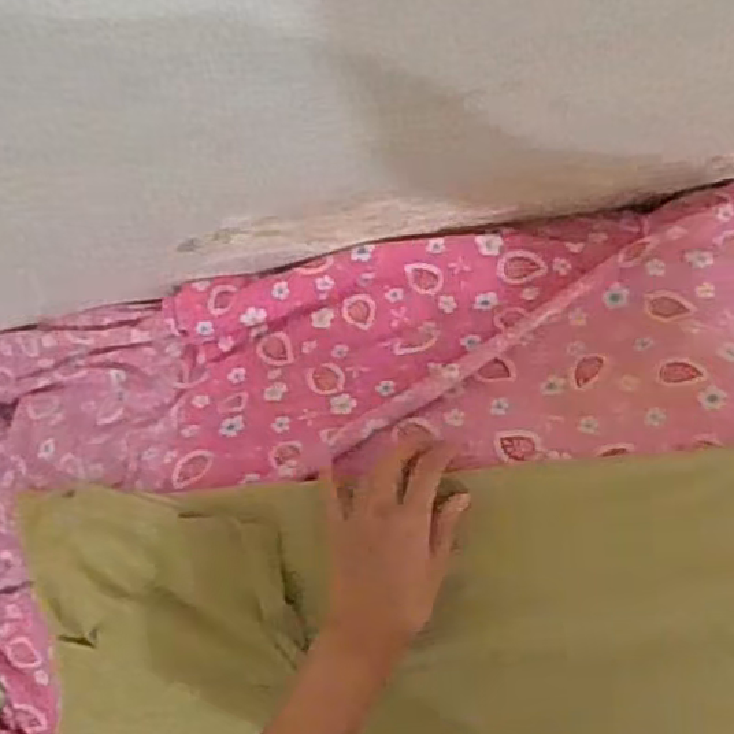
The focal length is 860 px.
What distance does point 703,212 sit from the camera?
590mm

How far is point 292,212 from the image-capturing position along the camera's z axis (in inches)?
21.90

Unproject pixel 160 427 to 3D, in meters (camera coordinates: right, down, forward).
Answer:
(-0.145, 0.049, 0.660)

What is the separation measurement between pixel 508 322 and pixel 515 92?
23.8 cm

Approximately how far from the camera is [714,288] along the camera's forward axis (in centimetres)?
56.1

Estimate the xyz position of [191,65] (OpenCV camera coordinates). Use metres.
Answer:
(-0.055, -0.097, 0.324)

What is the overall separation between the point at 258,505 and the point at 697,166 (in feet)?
1.175

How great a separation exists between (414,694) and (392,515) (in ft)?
0.503

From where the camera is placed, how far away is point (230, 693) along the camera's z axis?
0.562 meters

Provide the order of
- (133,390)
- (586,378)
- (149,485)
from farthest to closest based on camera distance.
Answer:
(133,390), (149,485), (586,378)

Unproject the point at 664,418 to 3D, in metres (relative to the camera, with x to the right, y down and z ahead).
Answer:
(0.188, 0.032, 0.525)

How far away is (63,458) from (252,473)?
0.159 m

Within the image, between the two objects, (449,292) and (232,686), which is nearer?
(232,686)

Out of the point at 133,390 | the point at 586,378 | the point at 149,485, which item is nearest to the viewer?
the point at 586,378

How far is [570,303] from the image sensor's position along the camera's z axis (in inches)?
23.18

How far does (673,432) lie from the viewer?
20.46 inches

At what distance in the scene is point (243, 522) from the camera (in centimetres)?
55.3

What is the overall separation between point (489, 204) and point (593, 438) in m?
0.166

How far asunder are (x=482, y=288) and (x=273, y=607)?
0.266m

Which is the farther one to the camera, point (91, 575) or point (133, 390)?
point (133, 390)

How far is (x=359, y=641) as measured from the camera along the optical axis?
444 millimetres

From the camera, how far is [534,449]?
0.540m

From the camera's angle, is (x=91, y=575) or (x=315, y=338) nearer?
(x=91, y=575)
